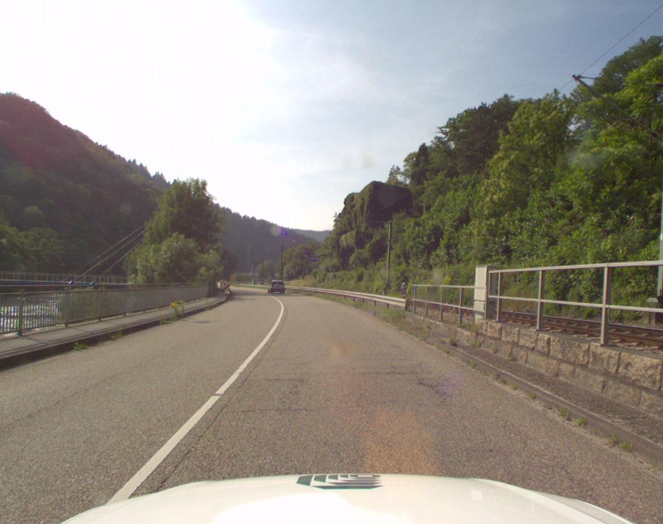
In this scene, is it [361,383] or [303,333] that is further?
[303,333]

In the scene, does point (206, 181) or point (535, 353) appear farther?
point (206, 181)

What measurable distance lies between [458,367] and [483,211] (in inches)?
1294

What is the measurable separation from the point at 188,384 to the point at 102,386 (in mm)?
1278

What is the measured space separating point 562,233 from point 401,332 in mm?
16965

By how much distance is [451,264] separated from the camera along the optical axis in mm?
38030

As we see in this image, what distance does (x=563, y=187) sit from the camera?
31.6 m

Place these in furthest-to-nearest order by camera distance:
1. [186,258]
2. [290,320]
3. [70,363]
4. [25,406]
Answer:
[186,258]
[290,320]
[70,363]
[25,406]

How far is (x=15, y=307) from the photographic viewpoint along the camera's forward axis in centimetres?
1213

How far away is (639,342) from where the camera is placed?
1061 centimetres

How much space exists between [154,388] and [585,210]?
2708 centimetres

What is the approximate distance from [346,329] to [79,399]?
10830mm

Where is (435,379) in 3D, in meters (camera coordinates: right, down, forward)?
(1.60, 1.81, 7.89)

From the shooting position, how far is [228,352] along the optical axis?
11436mm

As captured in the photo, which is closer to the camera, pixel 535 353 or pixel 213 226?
pixel 535 353

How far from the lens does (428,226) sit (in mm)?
48535

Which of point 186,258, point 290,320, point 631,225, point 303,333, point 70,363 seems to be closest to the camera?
point 70,363

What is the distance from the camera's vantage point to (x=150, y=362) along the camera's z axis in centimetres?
989

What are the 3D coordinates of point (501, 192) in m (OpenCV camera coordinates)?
(12.21, -4.90, 37.07)

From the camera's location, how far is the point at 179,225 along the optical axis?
2545 inches

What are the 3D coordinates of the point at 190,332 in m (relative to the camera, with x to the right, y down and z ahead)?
(-4.44, 2.19, 16.00)

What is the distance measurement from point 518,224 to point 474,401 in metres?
28.6

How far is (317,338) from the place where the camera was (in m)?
14.2
